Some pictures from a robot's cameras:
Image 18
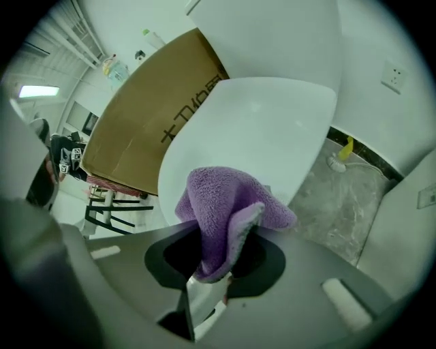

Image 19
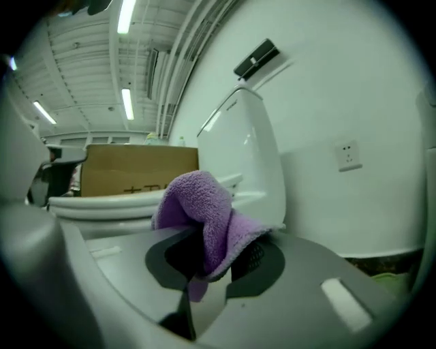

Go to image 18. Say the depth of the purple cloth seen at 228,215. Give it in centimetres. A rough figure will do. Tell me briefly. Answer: The depth of the purple cloth seen at 228,215 is 7 cm.
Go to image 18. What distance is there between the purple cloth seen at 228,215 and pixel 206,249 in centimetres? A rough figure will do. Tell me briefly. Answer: The 3D distance between the purple cloth seen at 228,215 and pixel 206,249 comes to 3 cm.
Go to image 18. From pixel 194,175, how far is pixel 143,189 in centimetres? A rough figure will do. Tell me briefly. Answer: The 3D distance between pixel 194,175 and pixel 143,189 comes to 43 cm.
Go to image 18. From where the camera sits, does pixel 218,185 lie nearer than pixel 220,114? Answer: yes
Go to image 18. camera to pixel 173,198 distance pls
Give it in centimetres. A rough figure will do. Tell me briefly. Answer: The distance between the lens and pixel 173,198 is 26 cm.
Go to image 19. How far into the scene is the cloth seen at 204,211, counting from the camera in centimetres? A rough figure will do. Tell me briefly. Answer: The distance between the lens and the cloth seen at 204,211 is 7 cm.
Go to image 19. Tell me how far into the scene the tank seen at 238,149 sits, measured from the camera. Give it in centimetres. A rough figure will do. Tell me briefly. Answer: The estimated depth of the tank seen at 238,149 from the camera is 28 cm.
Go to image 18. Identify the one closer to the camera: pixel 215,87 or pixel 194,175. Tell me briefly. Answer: Of pixel 215,87 and pixel 194,175, nearest the camera position is pixel 194,175.
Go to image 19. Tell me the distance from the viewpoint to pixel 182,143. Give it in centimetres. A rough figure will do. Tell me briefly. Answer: From the lens, pixel 182,143 is about 74 cm away.
